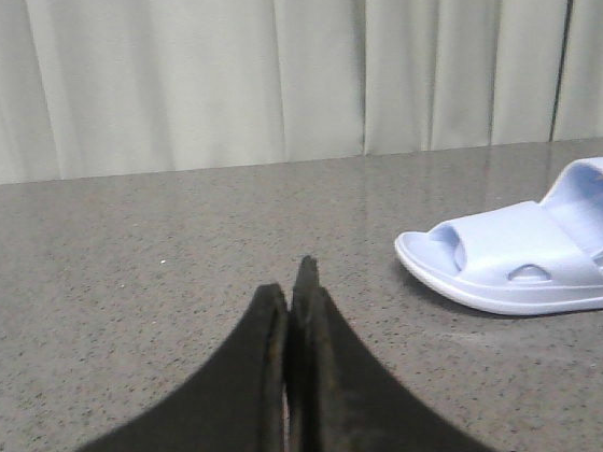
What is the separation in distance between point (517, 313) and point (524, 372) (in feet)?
0.201

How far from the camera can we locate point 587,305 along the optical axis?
15.77 inches

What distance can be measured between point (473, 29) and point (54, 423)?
691mm

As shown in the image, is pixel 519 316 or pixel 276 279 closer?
pixel 519 316

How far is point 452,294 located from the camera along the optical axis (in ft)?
1.321

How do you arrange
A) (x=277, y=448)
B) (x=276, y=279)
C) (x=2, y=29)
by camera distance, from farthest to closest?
(x=2, y=29) → (x=276, y=279) → (x=277, y=448)

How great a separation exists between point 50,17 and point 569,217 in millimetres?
628

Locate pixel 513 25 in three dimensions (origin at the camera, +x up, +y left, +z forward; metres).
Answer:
(0.282, -0.296, 0.737)

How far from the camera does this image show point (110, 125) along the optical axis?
723 mm

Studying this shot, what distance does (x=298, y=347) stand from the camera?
0.361 ft

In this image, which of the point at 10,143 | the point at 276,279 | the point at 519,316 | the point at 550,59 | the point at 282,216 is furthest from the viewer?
the point at 550,59

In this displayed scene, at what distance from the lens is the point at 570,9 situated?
29.06 inches

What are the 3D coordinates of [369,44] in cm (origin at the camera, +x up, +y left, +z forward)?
(24.5, -9.2, 70.5)

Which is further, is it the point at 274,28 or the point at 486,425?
the point at 274,28

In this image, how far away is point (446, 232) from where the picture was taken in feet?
1.505

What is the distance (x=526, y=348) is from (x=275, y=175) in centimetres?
42.9

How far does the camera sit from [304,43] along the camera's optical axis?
70.2 centimetres

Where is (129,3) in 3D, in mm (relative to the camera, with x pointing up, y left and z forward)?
(284, 219, 666)

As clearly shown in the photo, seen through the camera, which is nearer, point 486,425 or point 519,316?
point 486,425

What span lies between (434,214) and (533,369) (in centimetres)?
25.3

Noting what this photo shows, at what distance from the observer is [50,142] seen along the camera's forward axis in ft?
2.360

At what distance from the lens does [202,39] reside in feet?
2.278

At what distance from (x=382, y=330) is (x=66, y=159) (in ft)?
1.779
